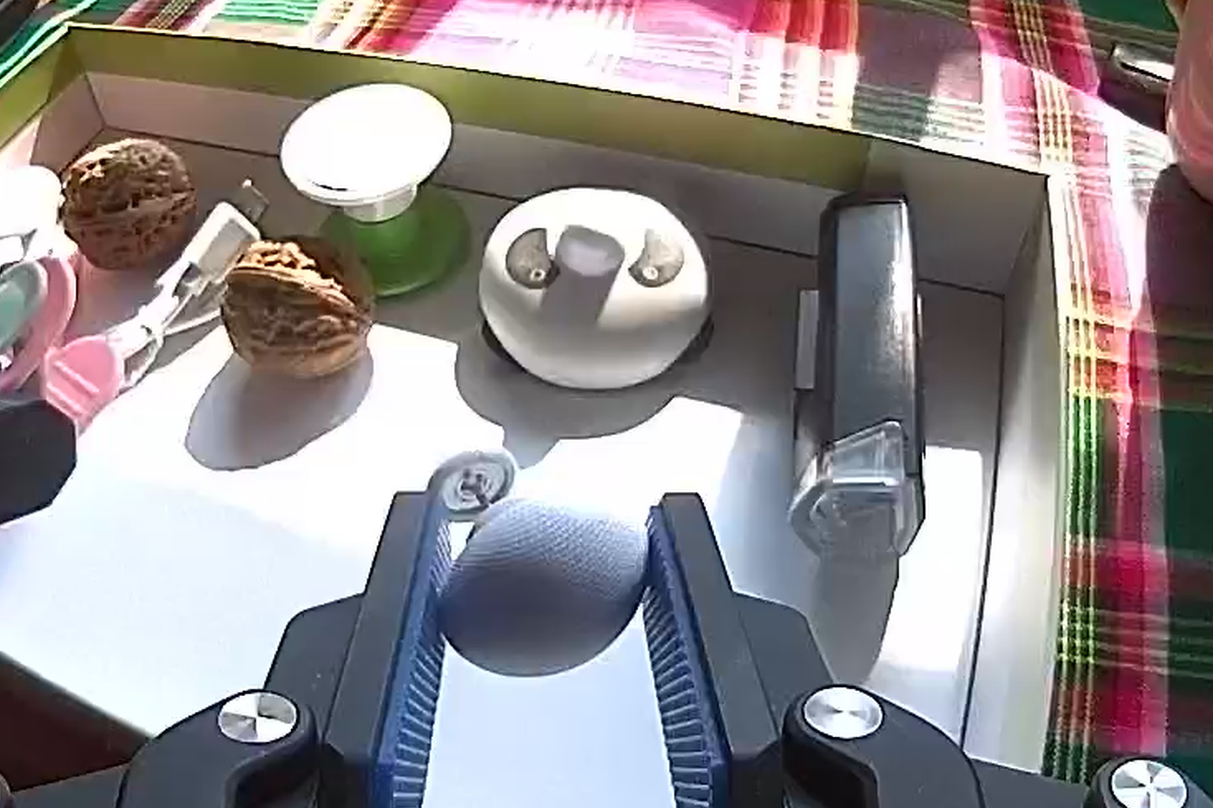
### Verify: width of the small grey-white ball near 546,585 > 40 millimetres?
Options: Yes | No
No

### How far into the scene is the small grey-white ball near 546,585, counting from the camera?
Options: 24 millimetres | 50 millimetres | 103 millimetres
103 millimetres

